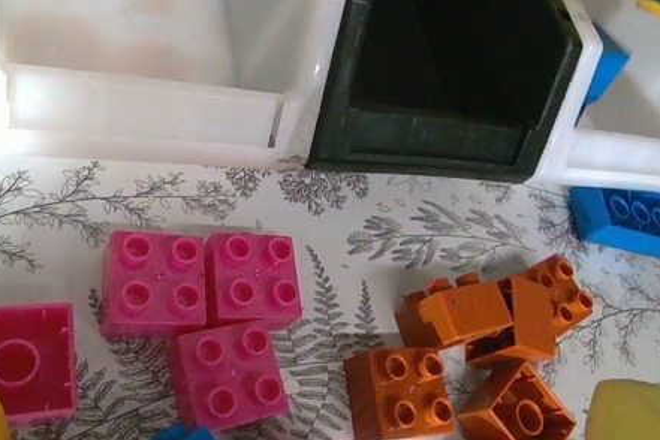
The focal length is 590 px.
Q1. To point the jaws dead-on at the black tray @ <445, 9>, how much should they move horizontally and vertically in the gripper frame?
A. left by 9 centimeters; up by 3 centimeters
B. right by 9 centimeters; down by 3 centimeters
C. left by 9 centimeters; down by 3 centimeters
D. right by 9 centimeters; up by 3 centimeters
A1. D

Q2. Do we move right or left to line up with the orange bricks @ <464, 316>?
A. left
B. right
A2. B

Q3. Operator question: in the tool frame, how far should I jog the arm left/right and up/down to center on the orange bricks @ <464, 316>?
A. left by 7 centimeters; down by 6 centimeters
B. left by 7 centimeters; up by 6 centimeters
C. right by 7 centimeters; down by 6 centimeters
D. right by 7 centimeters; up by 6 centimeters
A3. C

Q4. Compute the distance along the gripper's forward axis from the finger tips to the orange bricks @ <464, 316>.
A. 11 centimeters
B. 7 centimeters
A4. A

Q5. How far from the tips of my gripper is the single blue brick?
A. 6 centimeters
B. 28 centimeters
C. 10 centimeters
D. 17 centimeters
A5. B

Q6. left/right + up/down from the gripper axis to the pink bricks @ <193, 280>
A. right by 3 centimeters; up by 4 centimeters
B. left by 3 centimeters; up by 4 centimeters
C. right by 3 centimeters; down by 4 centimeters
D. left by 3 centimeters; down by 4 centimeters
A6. D

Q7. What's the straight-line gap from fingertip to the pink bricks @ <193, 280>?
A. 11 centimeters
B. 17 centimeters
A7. A

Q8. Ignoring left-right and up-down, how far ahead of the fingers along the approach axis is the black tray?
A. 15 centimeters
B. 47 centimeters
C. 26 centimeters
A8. C

